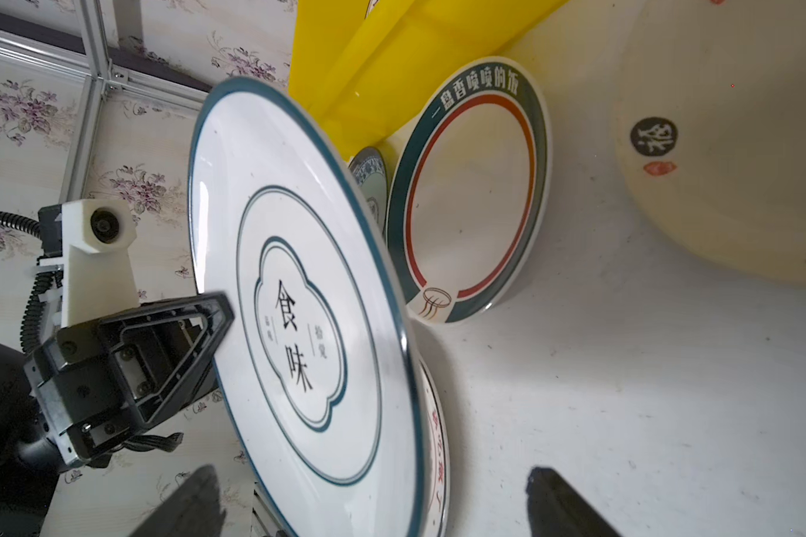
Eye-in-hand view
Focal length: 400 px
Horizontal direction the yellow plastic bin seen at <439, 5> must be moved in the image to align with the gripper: left.
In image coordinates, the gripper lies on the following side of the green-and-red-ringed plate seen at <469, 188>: left.
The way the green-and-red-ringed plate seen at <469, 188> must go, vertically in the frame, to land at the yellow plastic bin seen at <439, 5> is up.
